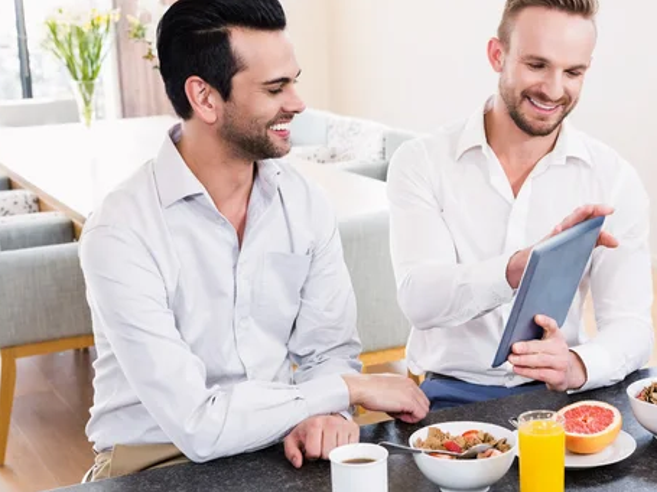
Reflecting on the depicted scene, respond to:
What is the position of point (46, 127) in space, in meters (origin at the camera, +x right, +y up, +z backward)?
(-1.55, 0.65, -6.49)

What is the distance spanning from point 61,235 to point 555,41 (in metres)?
2.41

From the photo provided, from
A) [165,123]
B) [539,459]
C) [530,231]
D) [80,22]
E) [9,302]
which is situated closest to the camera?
[539,459]

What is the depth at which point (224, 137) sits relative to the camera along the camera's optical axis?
1.98 meters

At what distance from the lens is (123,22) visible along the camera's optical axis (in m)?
8.78

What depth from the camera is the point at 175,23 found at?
1947mm

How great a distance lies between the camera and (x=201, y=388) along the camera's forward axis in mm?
1797

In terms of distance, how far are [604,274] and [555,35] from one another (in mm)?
452

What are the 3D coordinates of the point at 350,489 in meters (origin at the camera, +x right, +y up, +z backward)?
(0.03, -0.29, -1.38)

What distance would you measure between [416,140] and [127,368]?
0.78 metres

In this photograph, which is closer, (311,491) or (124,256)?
(311,491)

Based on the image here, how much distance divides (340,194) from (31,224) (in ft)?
3.50

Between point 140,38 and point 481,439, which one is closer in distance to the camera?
point 481,439

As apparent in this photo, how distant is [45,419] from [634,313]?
8.15 feet

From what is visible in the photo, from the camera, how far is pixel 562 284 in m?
1.75

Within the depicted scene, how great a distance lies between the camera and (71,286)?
356cm

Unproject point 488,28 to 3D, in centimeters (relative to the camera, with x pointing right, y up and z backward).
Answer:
(93, 126, -675)

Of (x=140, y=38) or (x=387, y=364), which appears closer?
(x=387, y=364)

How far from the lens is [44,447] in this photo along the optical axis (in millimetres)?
3760

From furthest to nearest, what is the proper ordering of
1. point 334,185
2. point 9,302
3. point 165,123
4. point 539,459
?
point 165,123, point 334,185, point 9,302, point 539,459

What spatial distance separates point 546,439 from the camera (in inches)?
56.2

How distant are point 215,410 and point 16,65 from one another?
24.5 ft

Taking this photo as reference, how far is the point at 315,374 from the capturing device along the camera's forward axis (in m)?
2.03
